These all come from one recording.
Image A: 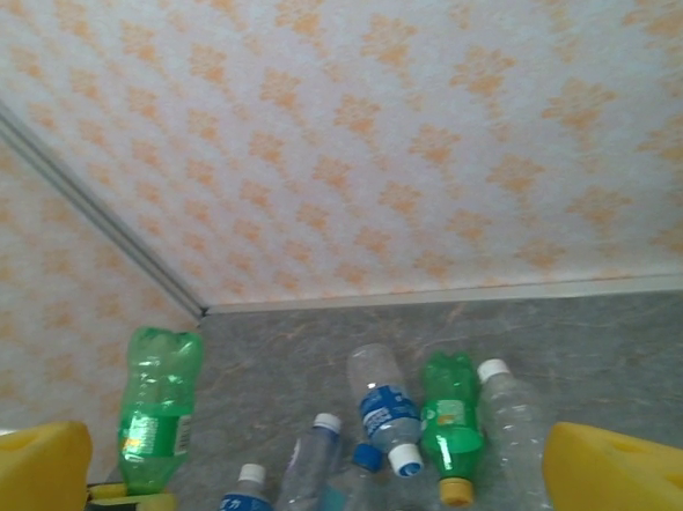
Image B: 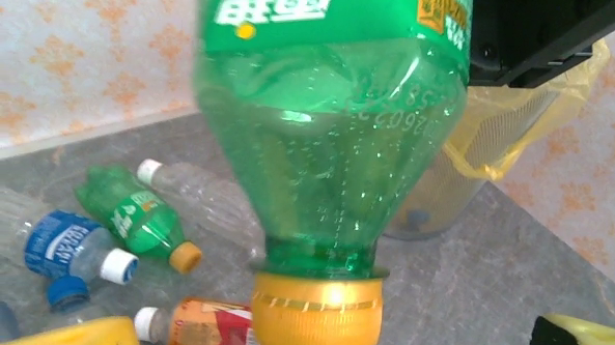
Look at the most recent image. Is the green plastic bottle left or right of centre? left
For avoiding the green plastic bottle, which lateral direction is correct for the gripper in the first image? right
